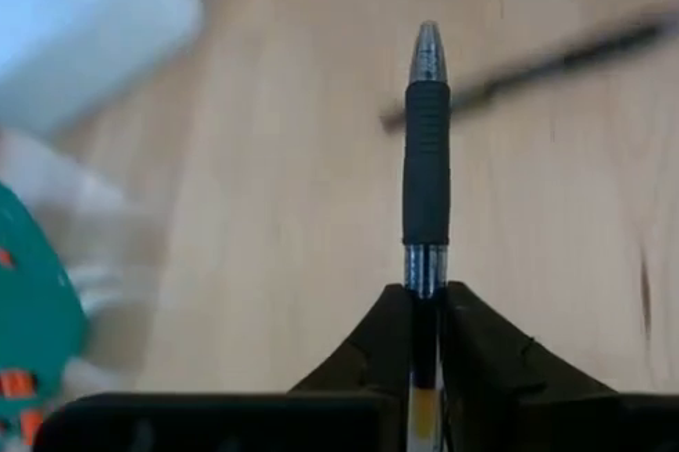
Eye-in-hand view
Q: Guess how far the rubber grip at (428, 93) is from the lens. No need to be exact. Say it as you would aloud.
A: four inches
